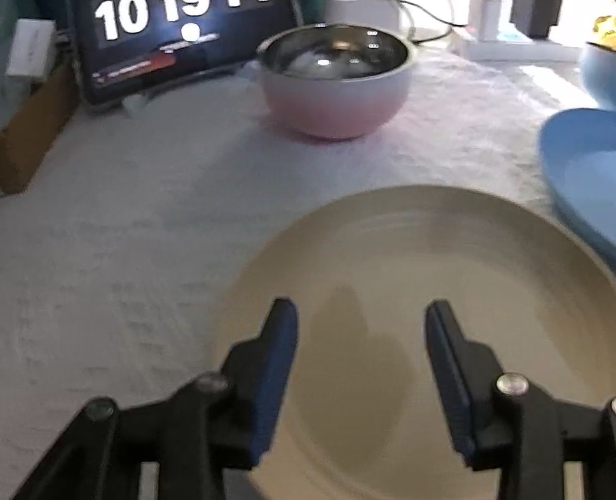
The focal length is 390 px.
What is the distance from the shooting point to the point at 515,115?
307mm

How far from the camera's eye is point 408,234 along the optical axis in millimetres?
213

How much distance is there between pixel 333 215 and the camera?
211mm

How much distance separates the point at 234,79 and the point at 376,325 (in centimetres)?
30.3

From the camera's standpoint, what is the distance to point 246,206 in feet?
0.836

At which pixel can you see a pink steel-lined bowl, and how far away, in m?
(336, 84), 0.229 m

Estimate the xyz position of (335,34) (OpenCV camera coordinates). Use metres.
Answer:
(0.020, -0.182, 0.294)

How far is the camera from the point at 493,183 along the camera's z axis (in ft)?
0.830

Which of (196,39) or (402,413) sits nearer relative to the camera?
(402,413)

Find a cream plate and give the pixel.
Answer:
(416, 307)

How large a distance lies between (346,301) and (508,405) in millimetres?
129

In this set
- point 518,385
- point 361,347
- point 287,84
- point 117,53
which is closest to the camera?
point 518,385

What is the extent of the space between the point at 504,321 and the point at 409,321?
49mm

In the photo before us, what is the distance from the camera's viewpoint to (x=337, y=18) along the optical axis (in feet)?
1.203

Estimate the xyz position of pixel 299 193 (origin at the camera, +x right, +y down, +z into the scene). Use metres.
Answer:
(-0.006, -0.038, 0.259)

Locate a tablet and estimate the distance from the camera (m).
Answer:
[182,6], 0.332 m

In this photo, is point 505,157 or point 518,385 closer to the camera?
point 518,385

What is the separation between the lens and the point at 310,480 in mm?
135

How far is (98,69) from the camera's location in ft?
1.073

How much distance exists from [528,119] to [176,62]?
35.2cm

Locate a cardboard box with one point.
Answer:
(5,135)
